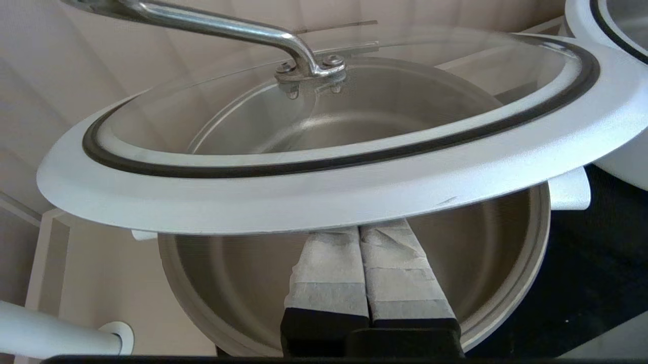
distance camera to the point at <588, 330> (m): 0.294
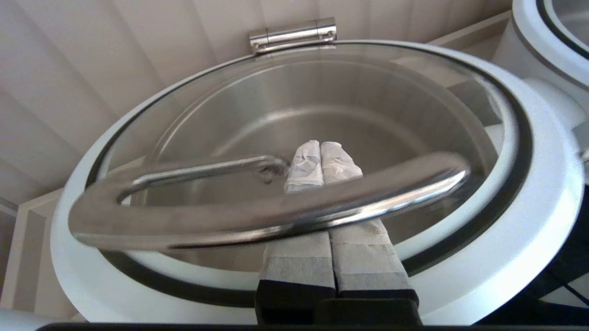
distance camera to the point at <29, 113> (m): 0.358
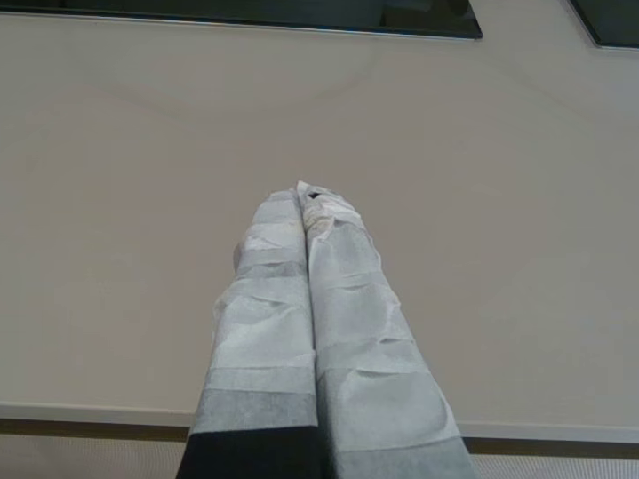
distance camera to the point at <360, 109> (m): 0.316
